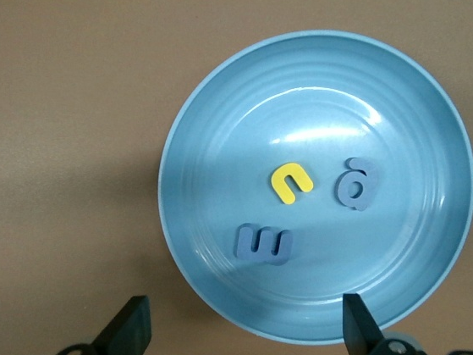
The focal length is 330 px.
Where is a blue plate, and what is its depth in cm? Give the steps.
Pixel: (335, 105)
Edges: (165, 234), (467, 137)
Apparent size = √((467 − 165)² + (234 − 137)²) = 317 px
Real size ≈ 19.4 cm
Distance = focal length × real size / apparent size = 330 × 19.4 / 317 = 20.2 cm
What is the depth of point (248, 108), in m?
0.213
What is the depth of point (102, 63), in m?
0.214
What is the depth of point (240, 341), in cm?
23.7
